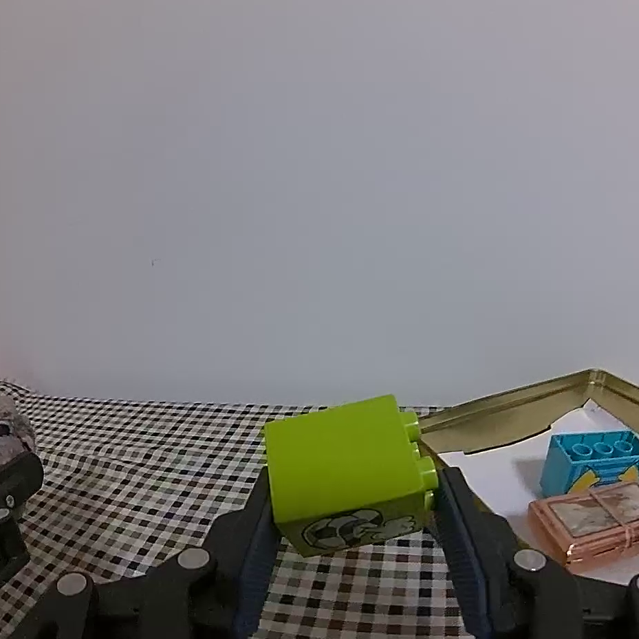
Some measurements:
Operator: If you kept only the pixel columns with index above width / 2, would the part of the copper-coloured box seen at (x=600, y=517) still be visible?
(A) yes (B) no
Robot: (A)
Operator: On a centred gripper, which side is a bumper pad against the blue brick seen at (x=593, y=458) least needed, left or right?
(A) right (B) left
Robot: (B)
Operator: For someone standing across from the camera and looking straight back at it, is the lime green toy brick seen at (x=340, y=458) to the left or right of the blue brick seen at (x=593, y=458)?
(A) left (B) right
Robot: (B)
Operator: If this image were split down the middle into two tiles, which tile would hold the part of the copper-coloured box seen at (x=600, y=517), right or left?
(A) left (B) right
Robot: (B)
Operator: Pushing it away from the image centre, which direction does the gold tin seen at (x=503, y=408) go: left or right?
(A) right (B) left
Robot: (A)
